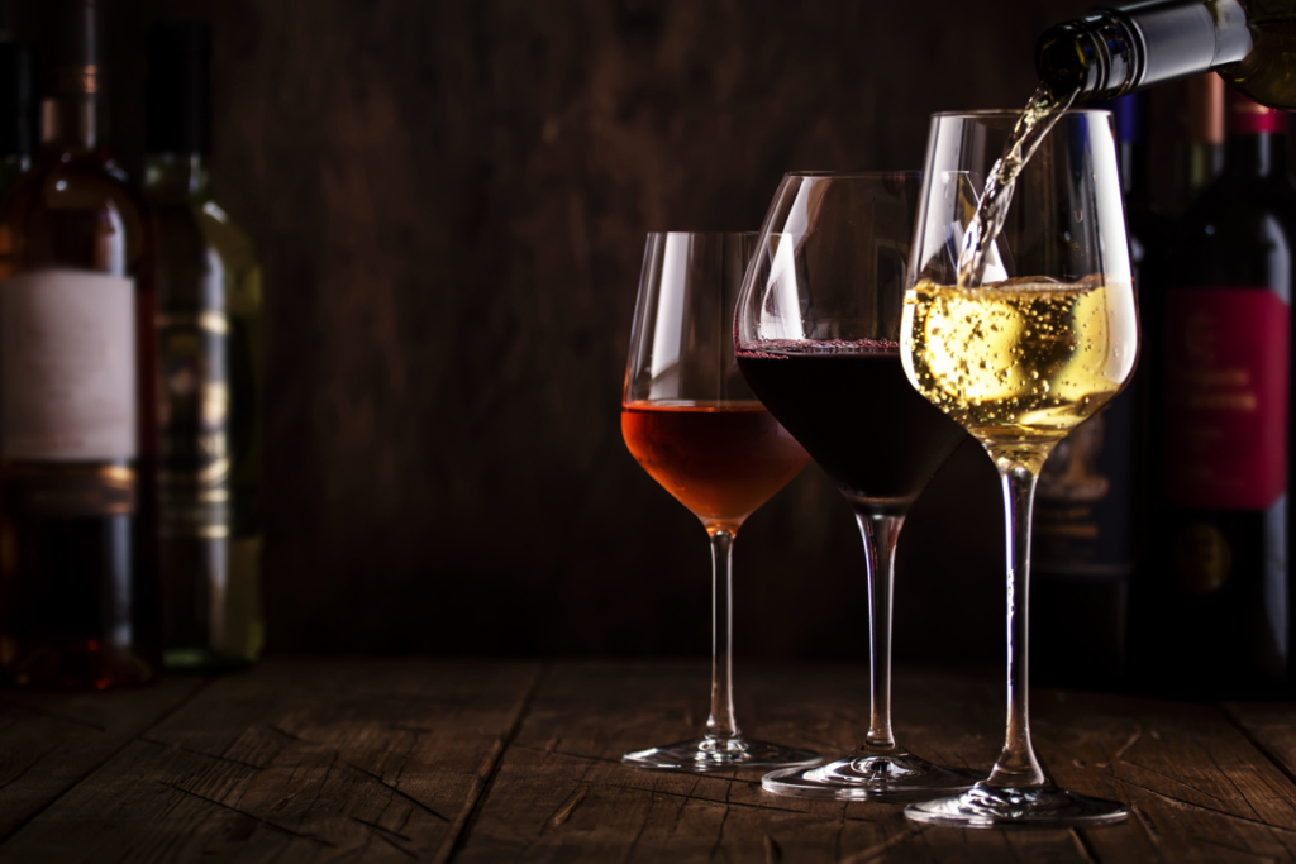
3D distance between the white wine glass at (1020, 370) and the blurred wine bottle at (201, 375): 0.417 m
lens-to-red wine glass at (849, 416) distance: 0.788 m
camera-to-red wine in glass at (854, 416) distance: 0.788 m
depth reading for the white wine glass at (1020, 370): 0.720 m
